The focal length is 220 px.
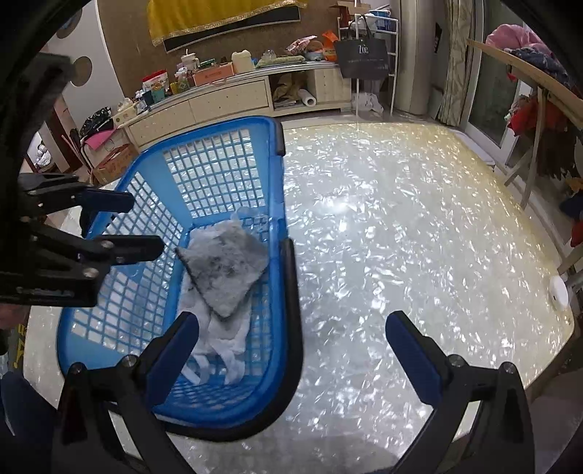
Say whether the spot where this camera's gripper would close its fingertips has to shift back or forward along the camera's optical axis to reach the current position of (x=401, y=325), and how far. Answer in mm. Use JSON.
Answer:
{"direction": "back", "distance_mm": 42}

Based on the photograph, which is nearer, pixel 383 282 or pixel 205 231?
pixel 383 282

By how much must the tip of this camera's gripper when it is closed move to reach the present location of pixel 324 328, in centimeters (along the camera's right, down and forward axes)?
(2.9, 4.2, 7.7)

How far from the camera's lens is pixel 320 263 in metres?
0.250

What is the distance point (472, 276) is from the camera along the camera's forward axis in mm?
216

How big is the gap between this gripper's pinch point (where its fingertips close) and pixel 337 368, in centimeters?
9.9

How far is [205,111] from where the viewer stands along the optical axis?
1.237 metres

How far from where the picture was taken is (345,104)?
4.483ft

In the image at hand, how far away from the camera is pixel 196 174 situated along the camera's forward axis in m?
0.250

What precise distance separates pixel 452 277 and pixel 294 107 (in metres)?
1.536

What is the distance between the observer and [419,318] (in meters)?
0.200

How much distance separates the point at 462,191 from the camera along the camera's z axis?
0.301 metres

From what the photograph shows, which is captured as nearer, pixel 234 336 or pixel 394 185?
pixel 234 336

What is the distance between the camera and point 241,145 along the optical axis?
23.2 centimetres

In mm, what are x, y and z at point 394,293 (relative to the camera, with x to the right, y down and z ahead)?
(108, 48, 220)

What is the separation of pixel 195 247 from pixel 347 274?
0.563 ft

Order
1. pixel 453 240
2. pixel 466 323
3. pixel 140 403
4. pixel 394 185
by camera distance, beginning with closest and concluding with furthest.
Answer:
pixel 140 403
pixel 466 323
pixel 453 240
pixel 394 185

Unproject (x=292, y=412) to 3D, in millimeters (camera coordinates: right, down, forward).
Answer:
(-1, 147, 162)

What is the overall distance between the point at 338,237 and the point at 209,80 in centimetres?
145.1

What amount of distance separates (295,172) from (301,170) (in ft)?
0.040

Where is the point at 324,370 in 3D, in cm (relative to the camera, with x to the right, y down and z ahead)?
(2.8, 11.2, 18.3)

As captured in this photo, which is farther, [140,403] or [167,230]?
[167,230]

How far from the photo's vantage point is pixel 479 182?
31.4cm

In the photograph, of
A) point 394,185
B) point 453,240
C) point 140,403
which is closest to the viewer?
point 140,403

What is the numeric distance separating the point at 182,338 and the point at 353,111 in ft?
5.806

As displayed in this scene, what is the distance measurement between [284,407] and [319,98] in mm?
1683

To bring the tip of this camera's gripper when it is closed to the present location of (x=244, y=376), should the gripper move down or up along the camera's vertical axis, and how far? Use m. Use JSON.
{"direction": "down", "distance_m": 0.082}
